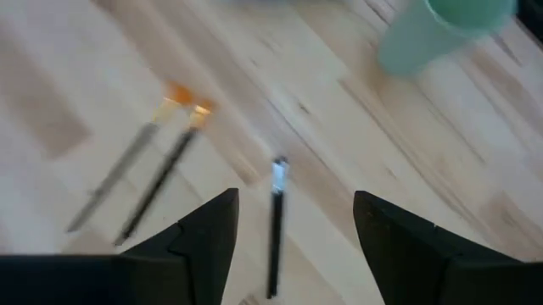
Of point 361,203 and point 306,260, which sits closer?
point 361,203

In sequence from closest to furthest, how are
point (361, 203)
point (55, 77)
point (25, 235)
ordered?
point (361, 203) < point (25, 235) < point (55, 77)

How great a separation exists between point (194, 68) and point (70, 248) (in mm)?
216

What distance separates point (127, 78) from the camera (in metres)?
0.29

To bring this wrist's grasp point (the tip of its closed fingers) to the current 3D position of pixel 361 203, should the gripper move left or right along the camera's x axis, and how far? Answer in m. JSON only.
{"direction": "right", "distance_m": 0.021}

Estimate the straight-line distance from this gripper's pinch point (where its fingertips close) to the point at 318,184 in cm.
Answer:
19.1

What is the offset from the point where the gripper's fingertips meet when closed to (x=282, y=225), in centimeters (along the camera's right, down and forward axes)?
(0.1, 5.6, 17.6)

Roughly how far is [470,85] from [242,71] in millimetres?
278

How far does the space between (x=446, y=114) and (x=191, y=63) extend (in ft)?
0.99

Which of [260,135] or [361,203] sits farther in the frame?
[260,135]

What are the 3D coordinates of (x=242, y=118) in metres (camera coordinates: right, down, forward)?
(-0.031, -0.038, 0.298)

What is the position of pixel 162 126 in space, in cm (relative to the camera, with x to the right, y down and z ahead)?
(-11.3, -2.8, 28.7)

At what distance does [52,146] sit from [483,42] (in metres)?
0.51

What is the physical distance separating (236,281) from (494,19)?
0.33 m

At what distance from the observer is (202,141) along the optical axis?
289mm

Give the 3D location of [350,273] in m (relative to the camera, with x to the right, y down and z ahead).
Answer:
(0.083, 0.125, 0.288)

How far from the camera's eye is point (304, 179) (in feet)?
0.97

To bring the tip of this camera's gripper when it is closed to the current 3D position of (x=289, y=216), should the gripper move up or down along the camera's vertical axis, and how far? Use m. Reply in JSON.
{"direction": "down", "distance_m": 0.047}

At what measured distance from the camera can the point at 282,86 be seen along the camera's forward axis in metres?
0.31

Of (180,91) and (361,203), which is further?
(180,91)

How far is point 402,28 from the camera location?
0.856ft

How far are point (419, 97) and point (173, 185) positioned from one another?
0.29 meters

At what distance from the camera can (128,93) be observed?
11.39 inches

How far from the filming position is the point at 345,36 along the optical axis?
0.33 metres

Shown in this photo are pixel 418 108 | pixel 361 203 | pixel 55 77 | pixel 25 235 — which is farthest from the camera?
pixel 418 108

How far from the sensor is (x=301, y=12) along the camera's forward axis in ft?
1.07

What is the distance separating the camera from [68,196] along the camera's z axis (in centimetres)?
26.7
